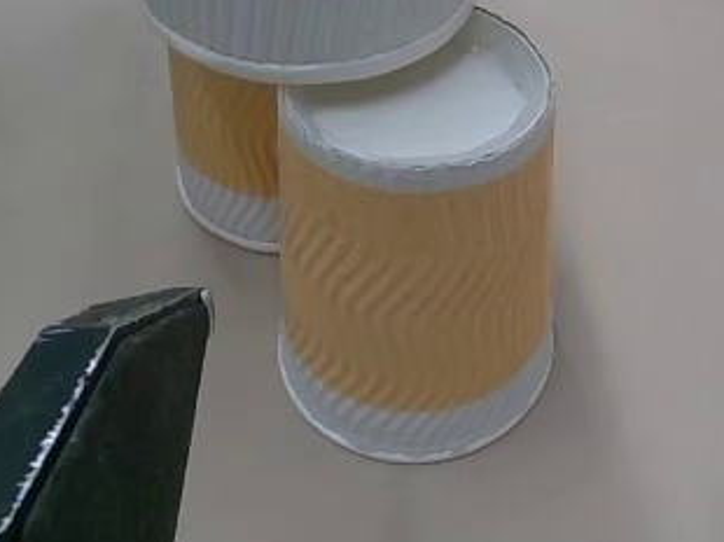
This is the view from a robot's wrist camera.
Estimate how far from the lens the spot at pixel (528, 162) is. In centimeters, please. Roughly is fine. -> 18
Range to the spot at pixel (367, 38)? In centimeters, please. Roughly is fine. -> 18
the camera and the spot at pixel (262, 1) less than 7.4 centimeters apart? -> no
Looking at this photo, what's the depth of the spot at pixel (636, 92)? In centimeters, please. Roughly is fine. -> 29
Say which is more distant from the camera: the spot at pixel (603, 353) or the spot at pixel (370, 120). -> spot at pixel (603, 353)
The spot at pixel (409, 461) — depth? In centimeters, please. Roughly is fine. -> 21
